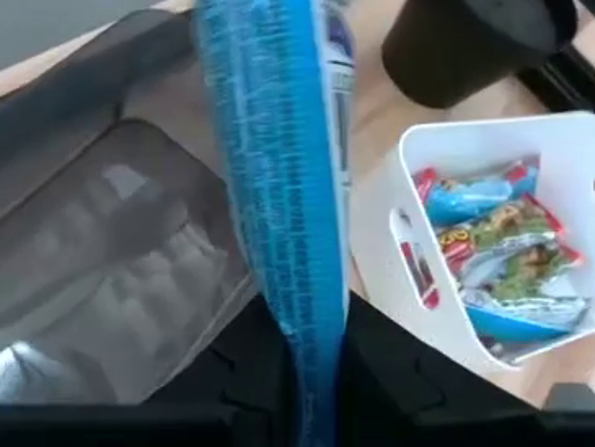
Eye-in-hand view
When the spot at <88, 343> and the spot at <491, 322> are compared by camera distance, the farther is the spot at <491, 322>.
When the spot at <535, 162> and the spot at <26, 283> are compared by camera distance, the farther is the spot at <535, 162>.
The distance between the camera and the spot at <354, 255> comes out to 13.6 in.
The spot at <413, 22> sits 15.4 in from the camera.
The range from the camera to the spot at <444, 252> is 13.5 in.
